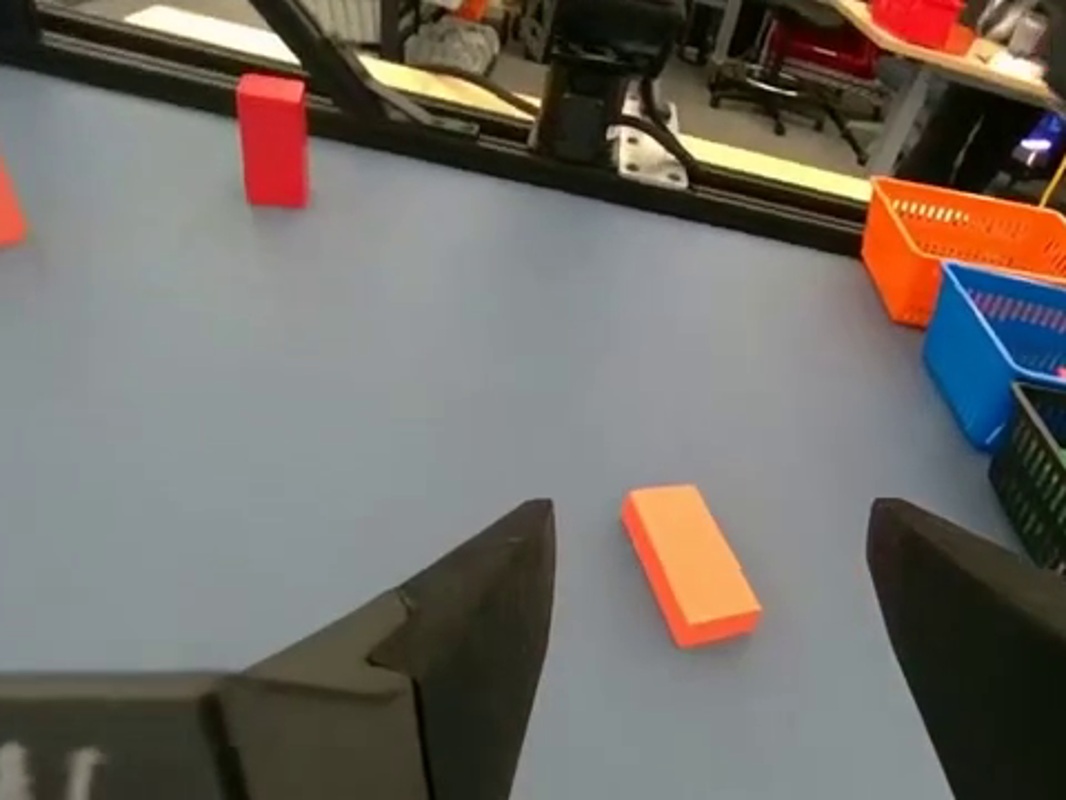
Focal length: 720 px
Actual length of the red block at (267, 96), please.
I'd put the red block at (267, 96) at 0.06m.
